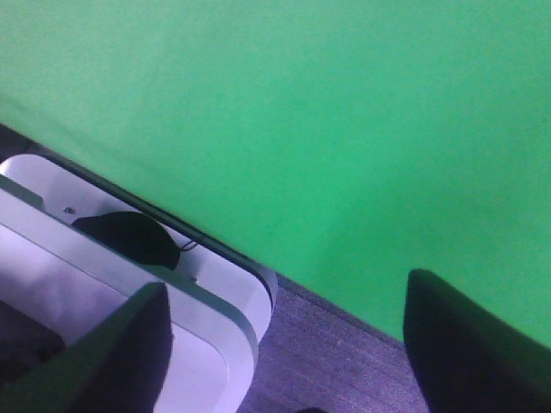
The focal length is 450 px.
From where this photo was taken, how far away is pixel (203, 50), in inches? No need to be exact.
11 inches.

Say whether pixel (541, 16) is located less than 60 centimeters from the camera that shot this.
Yes.

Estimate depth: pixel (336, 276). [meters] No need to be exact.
0.30 meters.

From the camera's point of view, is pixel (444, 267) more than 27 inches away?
No.

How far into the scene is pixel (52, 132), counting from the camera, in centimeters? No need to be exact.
32 centimeters.

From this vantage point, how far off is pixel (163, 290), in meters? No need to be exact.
0.11 meters.

